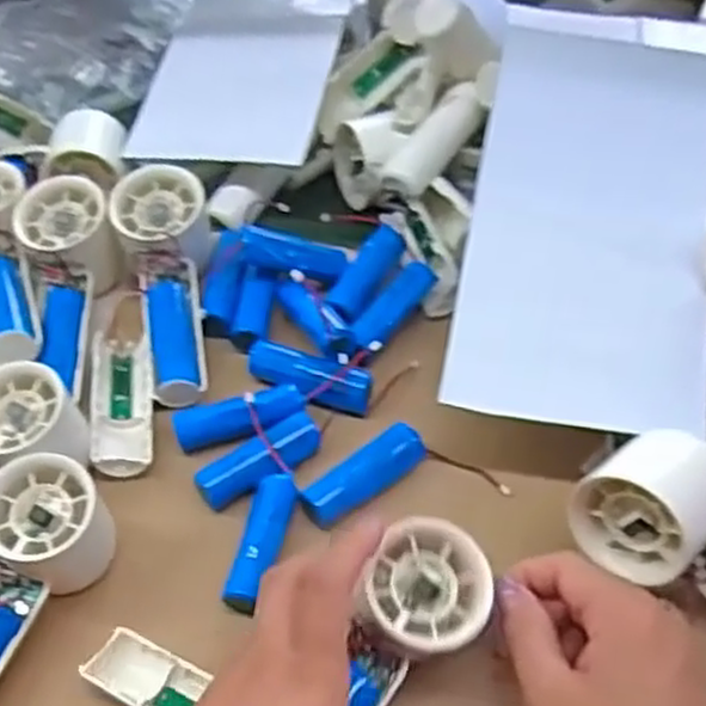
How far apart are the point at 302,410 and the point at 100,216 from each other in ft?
0.589

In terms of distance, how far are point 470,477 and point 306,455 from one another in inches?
3.51

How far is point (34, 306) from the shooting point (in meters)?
0.513

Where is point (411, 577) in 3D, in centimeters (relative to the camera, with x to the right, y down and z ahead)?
(2.6, 10.1, 38.5)

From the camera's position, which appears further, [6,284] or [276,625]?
[6,284]

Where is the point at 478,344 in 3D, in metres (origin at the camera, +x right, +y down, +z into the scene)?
(0.063, -0.001, 0.472)

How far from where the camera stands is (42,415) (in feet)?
1.453

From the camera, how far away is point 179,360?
1.670 feet

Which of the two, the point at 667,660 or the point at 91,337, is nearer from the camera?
the point at 667,660

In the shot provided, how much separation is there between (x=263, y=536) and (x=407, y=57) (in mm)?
373

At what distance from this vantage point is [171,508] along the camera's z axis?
45.9 centimetres

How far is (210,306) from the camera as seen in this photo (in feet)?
1.756

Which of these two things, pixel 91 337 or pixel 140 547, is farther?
pixel 91 337

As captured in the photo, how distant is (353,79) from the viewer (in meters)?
0.649

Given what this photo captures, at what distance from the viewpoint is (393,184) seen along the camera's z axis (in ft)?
1.888

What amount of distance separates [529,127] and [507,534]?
0.239 m

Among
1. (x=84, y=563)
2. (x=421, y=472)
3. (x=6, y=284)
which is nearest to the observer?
(x=84, y=563)

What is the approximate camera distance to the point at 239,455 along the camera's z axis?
18.17 inches

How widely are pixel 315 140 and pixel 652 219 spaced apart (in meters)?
0.240

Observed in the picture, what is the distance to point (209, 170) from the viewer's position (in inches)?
24.75

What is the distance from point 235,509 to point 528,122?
0.929 feet

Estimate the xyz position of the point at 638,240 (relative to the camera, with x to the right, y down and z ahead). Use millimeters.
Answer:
(153, -57, 519)

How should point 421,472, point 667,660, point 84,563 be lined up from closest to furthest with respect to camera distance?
1. point 667,660
2. point 84,563
3. point 421,472
